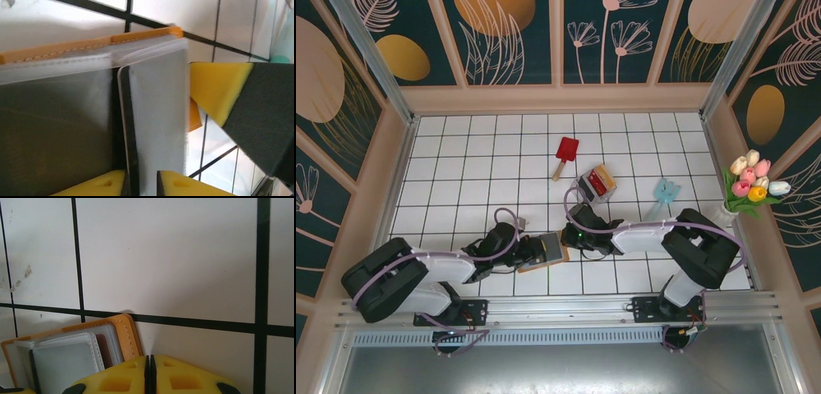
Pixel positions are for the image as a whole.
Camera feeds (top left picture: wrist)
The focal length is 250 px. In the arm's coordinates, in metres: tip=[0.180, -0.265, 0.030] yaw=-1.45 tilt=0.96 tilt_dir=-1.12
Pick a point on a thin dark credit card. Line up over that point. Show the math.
Thin dark credit card: at (131, 153)
Where the gripper would land: (140, 180)
Error right in the picture ~ -0.004 m
Error up in the picture ~ 0.013 m
Picture right, in the arm's axes = (cos(yaw), sin(yaw)) = (cos(-1.45), sin(-1.45)) = (0.121, -0.993)
Picture up, in the arm's axes = (-sin(yaw), cos(yaw)) = (0.993, 0.121)
Move = error right * picture right + error up * picture up = -0.004 * (0.121, -0.993) + 0.013 * (0.993, 0.121) = (0.012, 0.006) m
New position = tip + move = (0.180, -0.265) + (0.012, 0.006) = (0.192, -0.259) m
Distance to move = sqrt(0.012**2 + 0.006**2) = 0.013 m
Lined up to begin with (within 0.02 m)? 0.013 < 0.02, so yes
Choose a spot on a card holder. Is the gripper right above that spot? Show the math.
Card holder: at (153, 96)
Where the gripper would land: (140, 180)
Error right in the picture ~ 0.014 m
Error up in the picture ~ 0.030 m
Picture right, in the arm's axes = (cos(yaw), sin(yaw)) = (cos(-1.45), sin(-1.45)) = (0.121, -0.993)
Picture up, in the arm's axes = (-sin(yaw), cos(yaw)) = (0.993, 0.121)
Move = error right * picture right + error up * picture up = 0.014 * (0.121, -0.993) + 0.030 * (0.993, 0.121) = (0.031, -0.010) m
New position = tip + move = (0.180, -0.265) + (0.031, -0.010) = (0.211, -0.275) m
Distance to move = sqrt(0.031**2 + (-0.010)**2) = 0.033 m
Lined up (within 0.02 m)? 0.033 >= 0.02, so no
